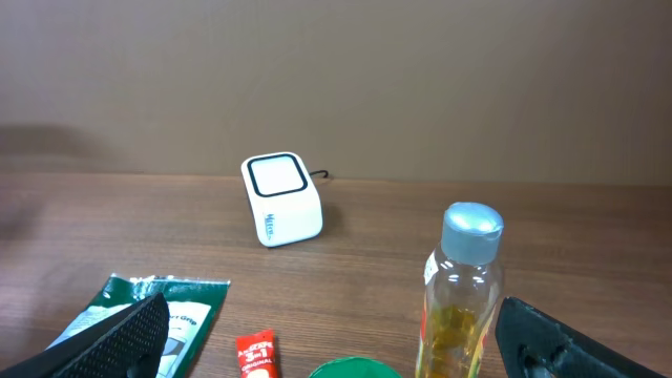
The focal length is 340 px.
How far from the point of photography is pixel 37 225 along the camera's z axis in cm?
52.3

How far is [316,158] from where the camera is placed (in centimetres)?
63.4

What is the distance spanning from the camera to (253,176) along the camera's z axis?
1.534ft

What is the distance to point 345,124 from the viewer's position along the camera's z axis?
0.598 metres

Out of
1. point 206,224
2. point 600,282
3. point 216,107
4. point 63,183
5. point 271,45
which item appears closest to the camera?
point 600,282

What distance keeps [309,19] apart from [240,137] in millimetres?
240

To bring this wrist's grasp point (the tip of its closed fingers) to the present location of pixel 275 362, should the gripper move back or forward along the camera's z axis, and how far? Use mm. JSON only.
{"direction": "forward", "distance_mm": 188}

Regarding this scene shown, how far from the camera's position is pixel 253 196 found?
44.0cm

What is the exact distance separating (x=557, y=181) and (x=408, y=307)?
1.378 ft

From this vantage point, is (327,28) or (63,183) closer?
(327,28)

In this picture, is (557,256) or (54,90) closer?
(557,256)

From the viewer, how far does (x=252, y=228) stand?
0.493 m

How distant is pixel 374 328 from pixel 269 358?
10.1cm

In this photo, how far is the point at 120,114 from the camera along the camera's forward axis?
65.2 cm

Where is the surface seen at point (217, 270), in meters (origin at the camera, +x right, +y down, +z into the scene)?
(-0.138, 0.099, 0.408)

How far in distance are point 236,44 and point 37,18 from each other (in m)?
0.363

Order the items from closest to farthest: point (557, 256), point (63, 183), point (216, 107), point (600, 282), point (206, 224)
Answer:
point (600, 282)
point (557, 256)
point (206, 224)
point (216, 107)
point (63, 183)

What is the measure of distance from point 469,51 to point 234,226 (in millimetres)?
443

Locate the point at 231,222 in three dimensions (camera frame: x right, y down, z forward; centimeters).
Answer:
(-15.2, 5.1, 51.1)

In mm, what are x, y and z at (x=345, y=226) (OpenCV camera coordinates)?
(19, 54, 488)

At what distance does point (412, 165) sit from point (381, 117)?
105 millimetres

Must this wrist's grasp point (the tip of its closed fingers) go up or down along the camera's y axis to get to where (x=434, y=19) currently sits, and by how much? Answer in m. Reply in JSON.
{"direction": "up", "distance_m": 0.288}

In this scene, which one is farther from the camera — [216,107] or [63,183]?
[63,183]

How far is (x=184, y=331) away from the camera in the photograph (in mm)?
307

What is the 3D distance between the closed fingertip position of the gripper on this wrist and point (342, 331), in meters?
0.247

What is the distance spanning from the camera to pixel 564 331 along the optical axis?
7.1cm

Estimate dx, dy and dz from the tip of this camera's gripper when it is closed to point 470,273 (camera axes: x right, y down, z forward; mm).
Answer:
(77, 13, 94)
